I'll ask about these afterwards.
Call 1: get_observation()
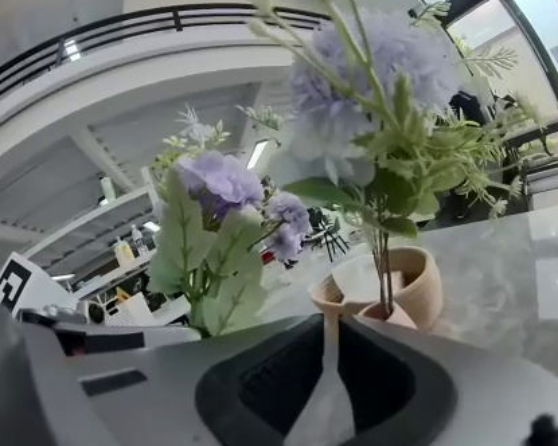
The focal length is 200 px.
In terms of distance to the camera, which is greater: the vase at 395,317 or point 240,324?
I'd go with point 240,324.
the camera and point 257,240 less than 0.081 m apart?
No
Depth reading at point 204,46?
Roughly 1.51 m from the viewpoint.
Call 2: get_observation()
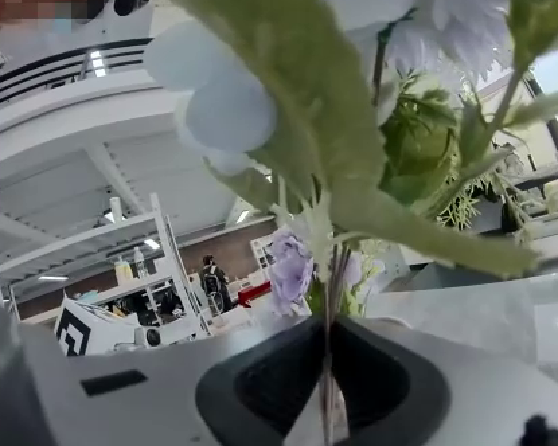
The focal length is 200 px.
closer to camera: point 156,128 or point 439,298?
Should be point 439,298.
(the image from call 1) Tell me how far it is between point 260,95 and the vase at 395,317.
Just about 2.71 m.
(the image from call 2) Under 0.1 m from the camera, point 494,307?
No
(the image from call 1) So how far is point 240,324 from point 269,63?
I'd say 2.32 m.
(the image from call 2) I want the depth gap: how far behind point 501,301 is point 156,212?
I'd say 1.20 m.
